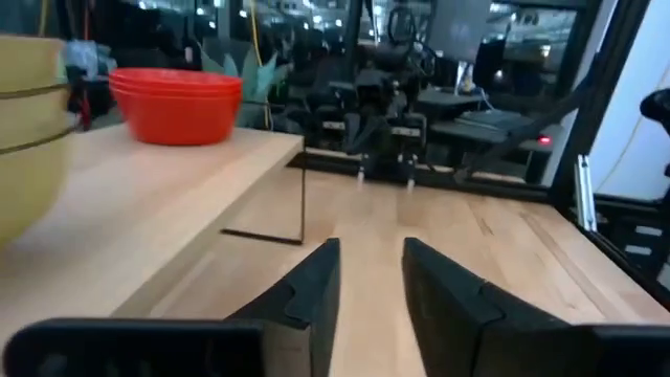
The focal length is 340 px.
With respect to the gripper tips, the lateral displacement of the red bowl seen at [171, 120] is 6 inches left.
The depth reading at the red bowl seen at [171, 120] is 12 inches.
